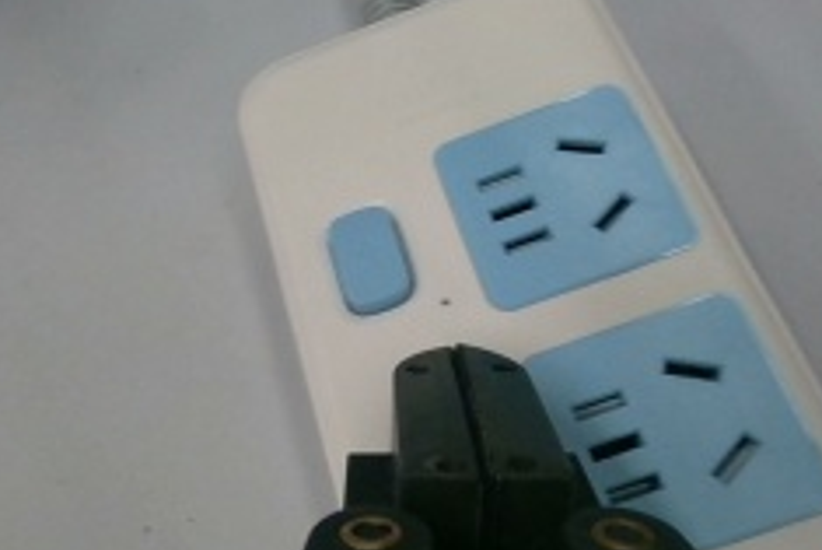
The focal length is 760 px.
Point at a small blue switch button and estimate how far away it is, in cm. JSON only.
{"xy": [369, 257], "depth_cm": 12.4}
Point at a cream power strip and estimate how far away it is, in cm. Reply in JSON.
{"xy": [337, 159], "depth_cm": 13.4}
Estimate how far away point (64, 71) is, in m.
0.20
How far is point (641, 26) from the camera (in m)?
0.17
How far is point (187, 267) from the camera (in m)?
0.17
